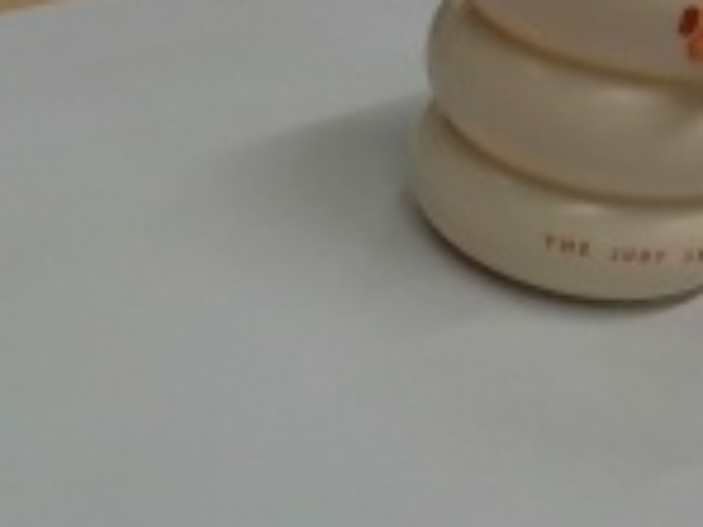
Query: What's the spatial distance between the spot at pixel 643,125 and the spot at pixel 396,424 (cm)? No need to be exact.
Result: 9 centimetres
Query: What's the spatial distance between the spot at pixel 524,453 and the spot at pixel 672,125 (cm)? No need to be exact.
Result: 9 centimetres
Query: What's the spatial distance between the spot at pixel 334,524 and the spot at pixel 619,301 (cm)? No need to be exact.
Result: 12 centimetres
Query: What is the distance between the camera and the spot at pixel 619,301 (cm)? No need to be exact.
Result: 30 centimetres
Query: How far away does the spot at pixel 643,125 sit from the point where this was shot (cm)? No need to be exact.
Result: 26 centimetres
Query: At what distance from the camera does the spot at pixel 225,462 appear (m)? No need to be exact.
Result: 0.23 metres
